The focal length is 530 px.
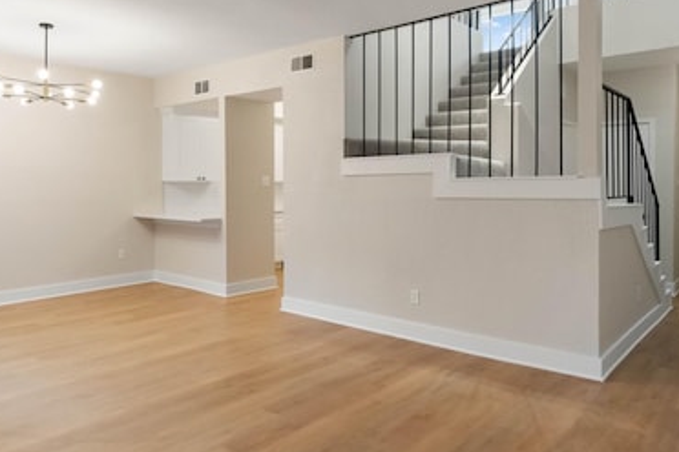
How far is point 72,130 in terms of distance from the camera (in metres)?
6.30

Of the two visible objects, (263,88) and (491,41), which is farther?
(491,41)

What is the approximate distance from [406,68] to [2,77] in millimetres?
4432

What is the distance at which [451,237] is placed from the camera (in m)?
4.33

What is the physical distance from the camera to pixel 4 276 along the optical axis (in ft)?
19.4

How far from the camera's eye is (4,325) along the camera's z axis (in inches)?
198

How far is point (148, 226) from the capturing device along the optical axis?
23.6ft

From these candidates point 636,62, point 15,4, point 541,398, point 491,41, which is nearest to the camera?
point 541,398

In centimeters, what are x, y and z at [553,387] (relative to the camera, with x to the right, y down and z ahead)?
(137, 101, 353)

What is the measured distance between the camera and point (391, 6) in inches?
163

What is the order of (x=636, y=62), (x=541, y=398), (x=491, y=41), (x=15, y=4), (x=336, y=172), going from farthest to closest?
(x=491, y=41), (x=636, y=62), (x=336, y=172), (x=15, y=4), (x=541, y=398)

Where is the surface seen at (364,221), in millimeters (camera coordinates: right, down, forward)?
(224, -58, 4917)

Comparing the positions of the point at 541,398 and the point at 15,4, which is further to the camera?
the point at 15,4

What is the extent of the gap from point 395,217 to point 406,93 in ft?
6.67

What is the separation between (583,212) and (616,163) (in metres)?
2.26

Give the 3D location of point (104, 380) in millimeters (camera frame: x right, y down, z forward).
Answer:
(-1554, 1005, 3644)

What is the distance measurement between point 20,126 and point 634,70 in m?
7.24

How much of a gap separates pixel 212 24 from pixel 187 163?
2903mm

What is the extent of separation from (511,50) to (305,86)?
264 cm

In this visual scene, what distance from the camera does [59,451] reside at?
2.71 m

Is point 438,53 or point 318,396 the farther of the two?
point 438,53

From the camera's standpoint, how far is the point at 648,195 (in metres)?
6.20

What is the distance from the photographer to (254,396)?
3.37 meters
